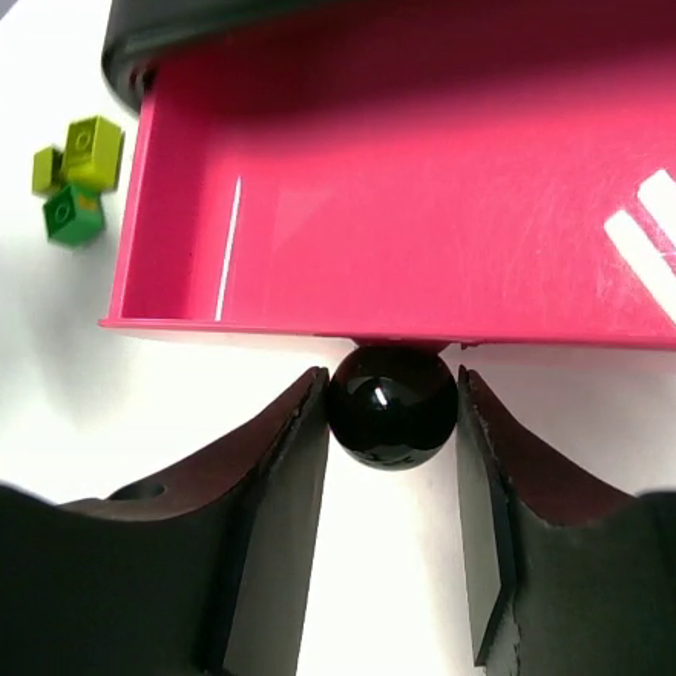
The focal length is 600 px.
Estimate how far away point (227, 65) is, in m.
0.174
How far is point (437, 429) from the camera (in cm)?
13.2
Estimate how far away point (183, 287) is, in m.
0.182
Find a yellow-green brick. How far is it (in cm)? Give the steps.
Location: (46, 166)
Edges: (47, 147), (47, 196)
Apparent span = 196 - 147 = 49 px
Actual span ≈ 3.5 cm
Distance from the camera = focal length × actual span / apparent span = 600 × 3.5 / 49 = 42.9 cm
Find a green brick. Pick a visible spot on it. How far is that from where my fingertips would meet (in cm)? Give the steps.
Where the fingertips would meet: pixel (395, 384), depth ≈ 14.9 cm
Green brick: pixel (74, 212), depth ≈ 40.9 cm
Ahead = object depth - fingertip depth = 40.9 - 14.9 = 26.0 cm
Right of the fingertips ≈ -23.2 cm
Down from the fingertips ≈ -8.9 cm
Distance = √(ahead² + right² + down²) = √(26.0² + (-23.2)² + (-8.9)²) = 36.0 cm
